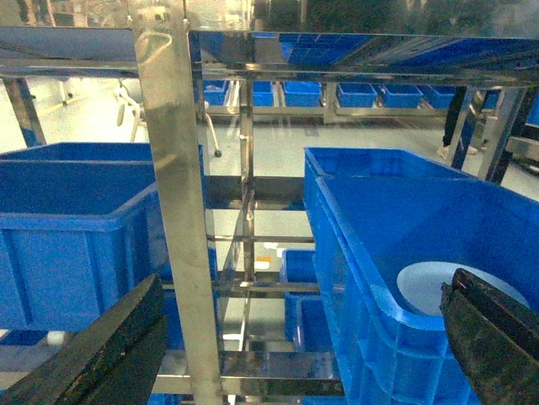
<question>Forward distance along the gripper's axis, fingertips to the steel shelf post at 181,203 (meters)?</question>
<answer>0.181m</answer>
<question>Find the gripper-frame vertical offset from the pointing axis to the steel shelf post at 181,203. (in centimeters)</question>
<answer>7.4cm down</answer>
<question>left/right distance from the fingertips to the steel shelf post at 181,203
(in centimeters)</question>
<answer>8.9cm left</answer>
